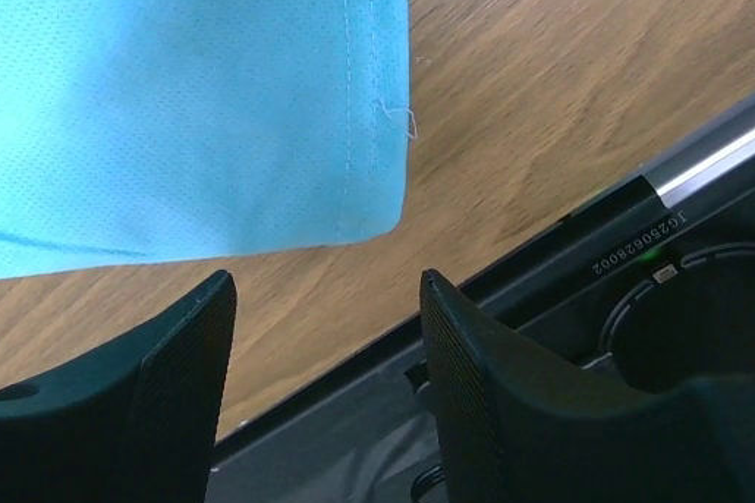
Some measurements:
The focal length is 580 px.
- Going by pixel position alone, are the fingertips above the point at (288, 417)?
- Yes.
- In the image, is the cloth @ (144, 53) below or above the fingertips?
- Above.
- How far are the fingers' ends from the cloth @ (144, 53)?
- Roughly 7.2 cm.
